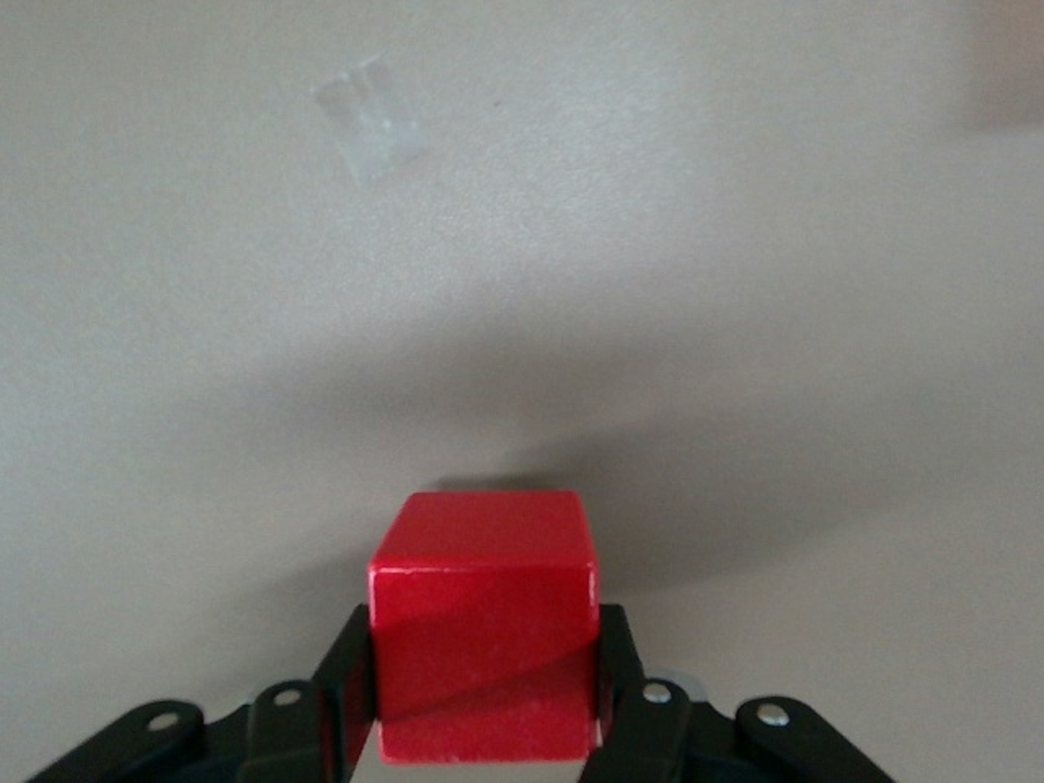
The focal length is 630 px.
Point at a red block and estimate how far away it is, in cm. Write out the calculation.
Pixel: (483, 578)
Edges: (373, 628), (598, 625)
Size in pixels = sqrt((598 - 373)^2 + (628 - 625)^2) = 225 px
Real size: about 4.8 cm
Distance from the camera = focal length * real size / size in pixels = 630 * 4.8 / 225 = 13.4 cm
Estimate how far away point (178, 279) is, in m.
0.187
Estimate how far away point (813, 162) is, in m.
0.189
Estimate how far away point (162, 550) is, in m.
0.202
